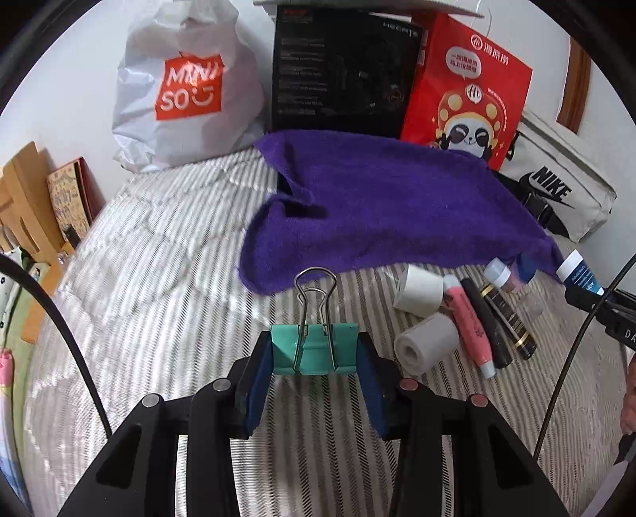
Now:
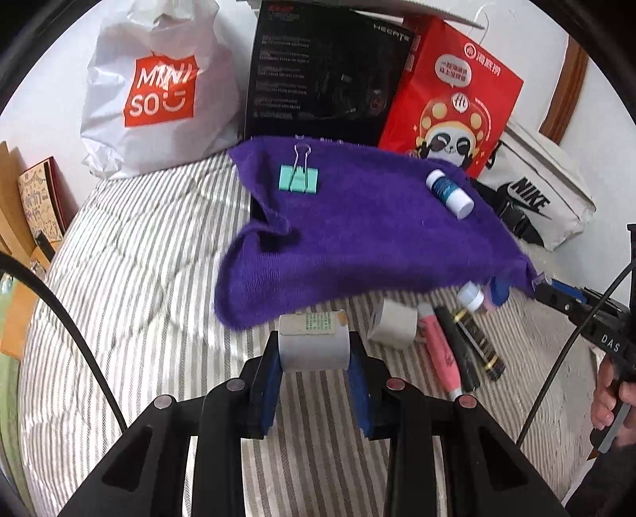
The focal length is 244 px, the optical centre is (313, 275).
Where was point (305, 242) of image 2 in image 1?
[330, 216]
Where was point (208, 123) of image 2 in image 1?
[235, 118]
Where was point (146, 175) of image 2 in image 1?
[176, 168]
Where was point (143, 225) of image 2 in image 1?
[173, 207]
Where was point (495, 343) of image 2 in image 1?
[524, 320]
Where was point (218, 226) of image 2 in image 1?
[246, 207]
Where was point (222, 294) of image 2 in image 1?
[247, 259]
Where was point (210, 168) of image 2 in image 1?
[238, 160]
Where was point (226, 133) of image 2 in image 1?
[253, 128]
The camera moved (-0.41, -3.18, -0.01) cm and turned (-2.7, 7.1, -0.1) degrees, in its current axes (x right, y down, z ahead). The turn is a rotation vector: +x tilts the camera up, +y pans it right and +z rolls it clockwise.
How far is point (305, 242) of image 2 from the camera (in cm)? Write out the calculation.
In image 1: (330, 216)
Lens distortion: small
Corrected for the turn = (330, 216) rotated by (2.7, -7.1, 0.1) degrees = (300, 204)
Disparity in y = 204 - 242 = -38 px
Pixels from centre = 204 - 275 = -71 px
Depth = (focal length × move down - pixels from centre × move ahead) / disparity = (244 × (-3.18) - (-71) × (-0.01)) / (-38) = (-775.92 - 0.71) / (-38) = -776.63 / (-38) = 20.4 cm
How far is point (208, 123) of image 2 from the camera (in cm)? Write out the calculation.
In image 1: (235, 118)
Lens distortion: too large to triangulate
Depth by eye ≈ 23.7 cm
